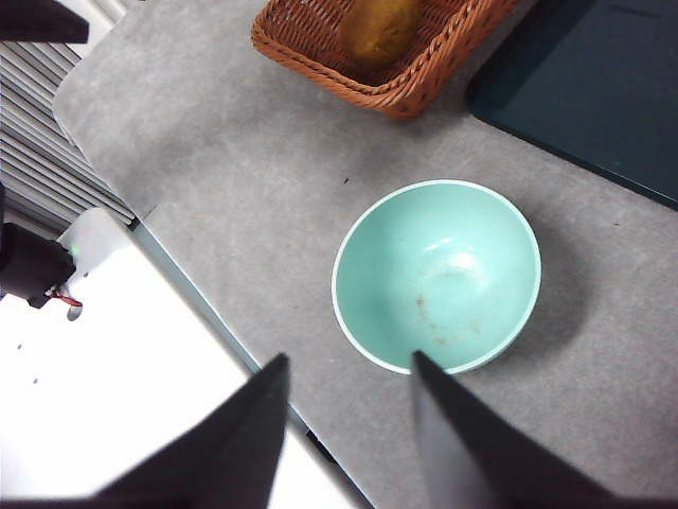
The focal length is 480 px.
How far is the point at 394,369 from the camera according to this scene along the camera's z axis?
26.4 cm

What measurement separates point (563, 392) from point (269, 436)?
0.728 feet

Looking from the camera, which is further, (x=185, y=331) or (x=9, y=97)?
(x=9, y=97)

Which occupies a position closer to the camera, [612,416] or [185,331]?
[612,416]

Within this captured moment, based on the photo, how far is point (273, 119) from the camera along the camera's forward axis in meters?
0.458

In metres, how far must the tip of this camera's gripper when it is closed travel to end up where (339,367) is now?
0.212

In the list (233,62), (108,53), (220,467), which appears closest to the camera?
(220,467)

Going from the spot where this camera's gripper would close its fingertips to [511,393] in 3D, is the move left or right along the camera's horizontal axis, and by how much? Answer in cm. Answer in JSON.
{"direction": "right", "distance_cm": 9.5}

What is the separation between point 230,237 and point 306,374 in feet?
0.487

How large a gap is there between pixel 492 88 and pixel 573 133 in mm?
75

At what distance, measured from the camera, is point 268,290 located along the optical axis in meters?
0.379

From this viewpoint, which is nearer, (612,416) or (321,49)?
(612,416)

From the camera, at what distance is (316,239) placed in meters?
0.381

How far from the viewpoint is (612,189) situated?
30.5cm

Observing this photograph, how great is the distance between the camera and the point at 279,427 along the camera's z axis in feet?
0.352

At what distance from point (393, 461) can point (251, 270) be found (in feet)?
0.609

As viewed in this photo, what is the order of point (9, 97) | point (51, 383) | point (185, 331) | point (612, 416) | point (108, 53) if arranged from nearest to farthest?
1. point (612, 416)
2. point (185, 331)
3. point (51, 383)
4. point (108, 53)
5. point (9, 97)

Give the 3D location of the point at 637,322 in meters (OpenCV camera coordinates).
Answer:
(0.162, 0.039, 0.269)

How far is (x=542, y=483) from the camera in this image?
0.224 feet

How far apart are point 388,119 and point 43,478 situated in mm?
409

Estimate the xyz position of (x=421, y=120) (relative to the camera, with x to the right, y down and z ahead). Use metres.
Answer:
(0.060, -0.108, 0.387)

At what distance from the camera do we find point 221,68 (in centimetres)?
52.4

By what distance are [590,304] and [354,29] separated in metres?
0.275

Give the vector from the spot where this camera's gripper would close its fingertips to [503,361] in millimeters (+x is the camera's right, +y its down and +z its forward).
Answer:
(94, 36, 167)

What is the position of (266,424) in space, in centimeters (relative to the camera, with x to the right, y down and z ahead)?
(-1.6, 3.5, 9.7)

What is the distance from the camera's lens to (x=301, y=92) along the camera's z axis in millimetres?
458

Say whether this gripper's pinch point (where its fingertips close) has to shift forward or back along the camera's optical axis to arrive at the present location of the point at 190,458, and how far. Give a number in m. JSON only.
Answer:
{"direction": "back", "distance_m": 0.048}
